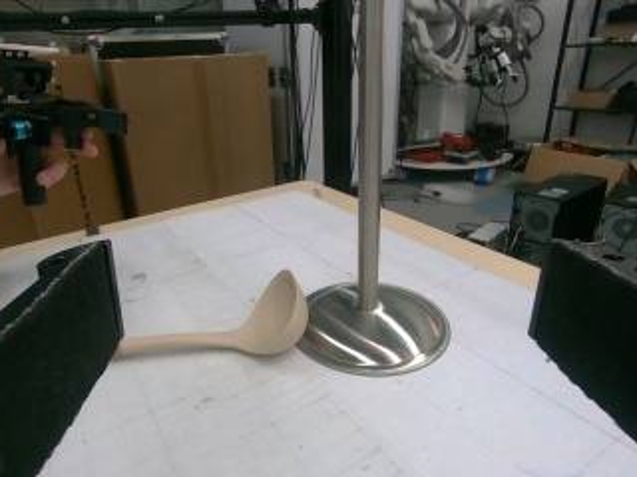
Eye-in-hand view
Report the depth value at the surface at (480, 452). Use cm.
About 28.5 cm

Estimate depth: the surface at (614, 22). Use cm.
About 271.7 cm

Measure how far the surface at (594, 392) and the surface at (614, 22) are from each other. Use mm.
About 3394 mm

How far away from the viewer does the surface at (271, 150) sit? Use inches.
About 80.2 in

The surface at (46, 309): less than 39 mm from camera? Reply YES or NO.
NO

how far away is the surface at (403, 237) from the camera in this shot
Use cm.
About 60.4 cm

